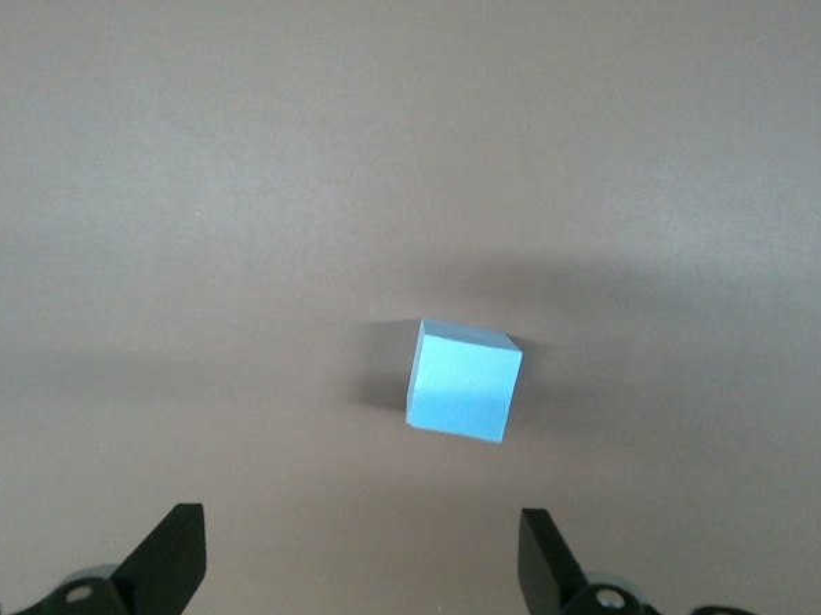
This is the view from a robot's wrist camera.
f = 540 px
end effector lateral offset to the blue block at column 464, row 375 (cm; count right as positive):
5.1
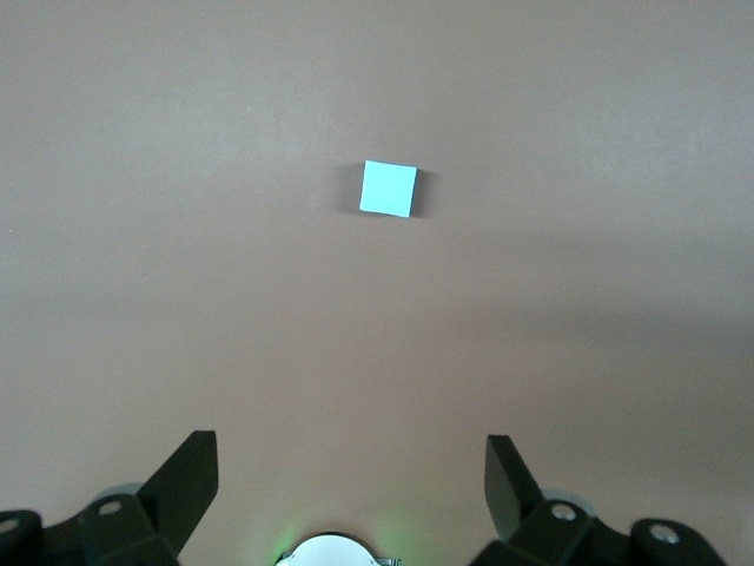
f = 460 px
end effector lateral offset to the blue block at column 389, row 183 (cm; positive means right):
2.0
